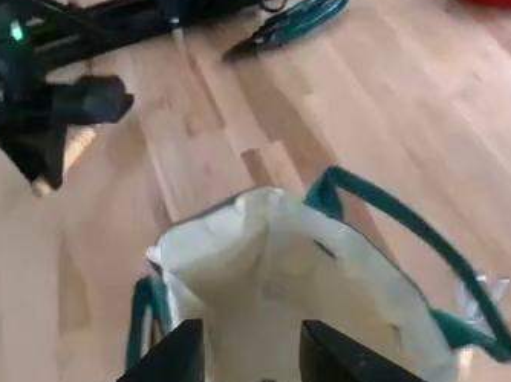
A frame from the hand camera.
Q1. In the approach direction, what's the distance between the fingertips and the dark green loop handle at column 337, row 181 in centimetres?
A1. 21.4 cm

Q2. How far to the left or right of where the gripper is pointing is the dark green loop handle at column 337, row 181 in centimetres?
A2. right by 6.8 cm

